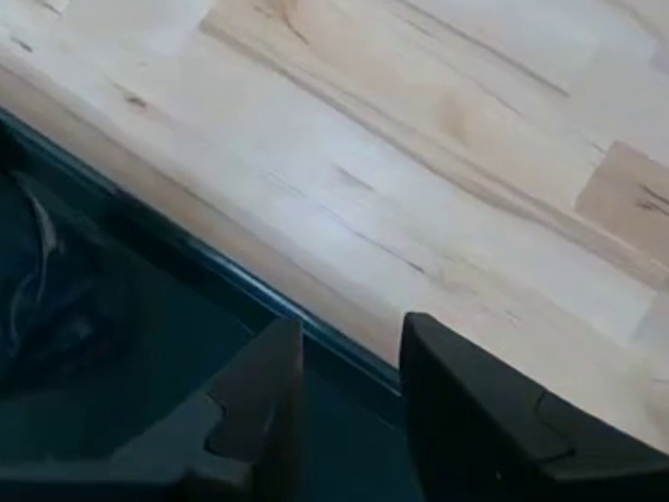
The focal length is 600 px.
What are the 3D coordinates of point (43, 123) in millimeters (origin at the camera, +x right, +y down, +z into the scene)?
(-158, -69, 315)

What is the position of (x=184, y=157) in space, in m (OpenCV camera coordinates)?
(-0.078, -0.049, 0.310)

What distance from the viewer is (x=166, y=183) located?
12.10 inches

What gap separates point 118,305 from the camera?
0.29m

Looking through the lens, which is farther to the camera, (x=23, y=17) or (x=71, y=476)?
(x=23, y=17)

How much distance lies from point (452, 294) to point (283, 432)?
226mm

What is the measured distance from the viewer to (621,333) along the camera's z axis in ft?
0.95

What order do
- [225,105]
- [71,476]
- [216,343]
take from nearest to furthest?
[71,476] < [216,343] < [225,105]

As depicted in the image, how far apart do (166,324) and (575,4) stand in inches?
10.56

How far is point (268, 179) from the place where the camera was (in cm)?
30.7

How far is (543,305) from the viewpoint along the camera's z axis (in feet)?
0.96

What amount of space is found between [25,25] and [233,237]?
17.5 cm

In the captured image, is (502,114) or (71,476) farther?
(502,114)

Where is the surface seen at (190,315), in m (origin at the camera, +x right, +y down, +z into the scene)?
(-0.070, 0.031, 0.288)

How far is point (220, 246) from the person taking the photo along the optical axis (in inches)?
11.81

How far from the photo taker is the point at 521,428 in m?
0.07

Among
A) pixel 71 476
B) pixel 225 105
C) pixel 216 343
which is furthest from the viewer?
pixel 225 105

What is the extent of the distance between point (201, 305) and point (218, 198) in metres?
0.06

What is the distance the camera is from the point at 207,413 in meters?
0.07

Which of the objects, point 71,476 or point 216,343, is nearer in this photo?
point 71,476

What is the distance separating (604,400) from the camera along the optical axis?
28.3cm

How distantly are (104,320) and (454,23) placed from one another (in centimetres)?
23.6

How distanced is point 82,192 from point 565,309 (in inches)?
9.42
